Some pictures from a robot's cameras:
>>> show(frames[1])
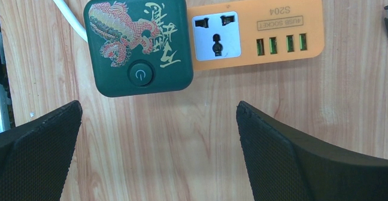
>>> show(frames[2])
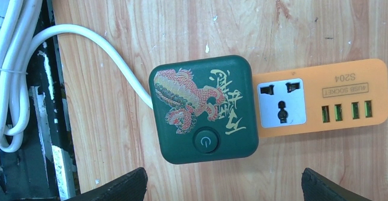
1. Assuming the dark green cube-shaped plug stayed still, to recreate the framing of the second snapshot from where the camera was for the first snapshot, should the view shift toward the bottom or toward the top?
toward the top
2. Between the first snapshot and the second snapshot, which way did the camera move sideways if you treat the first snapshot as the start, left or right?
left
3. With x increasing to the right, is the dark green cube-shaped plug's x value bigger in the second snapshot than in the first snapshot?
yes
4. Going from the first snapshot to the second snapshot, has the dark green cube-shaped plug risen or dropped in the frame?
dropped
